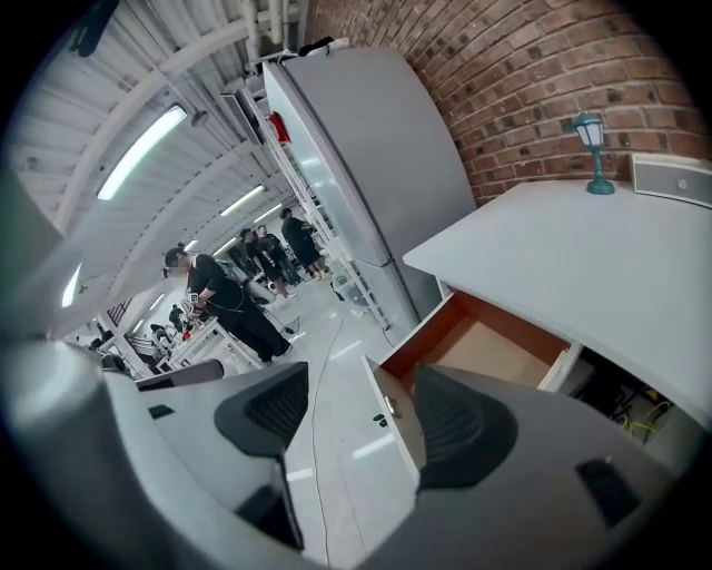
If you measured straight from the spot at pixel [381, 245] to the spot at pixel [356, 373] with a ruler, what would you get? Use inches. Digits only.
37
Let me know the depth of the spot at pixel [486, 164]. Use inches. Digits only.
20
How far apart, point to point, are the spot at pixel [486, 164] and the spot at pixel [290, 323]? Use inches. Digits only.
103
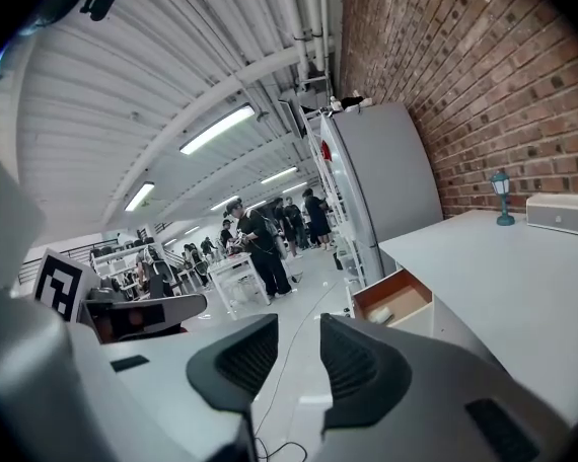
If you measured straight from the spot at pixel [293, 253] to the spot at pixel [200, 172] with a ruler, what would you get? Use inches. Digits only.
124
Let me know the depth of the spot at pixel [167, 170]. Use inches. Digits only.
107
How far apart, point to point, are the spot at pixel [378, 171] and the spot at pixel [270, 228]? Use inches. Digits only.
63
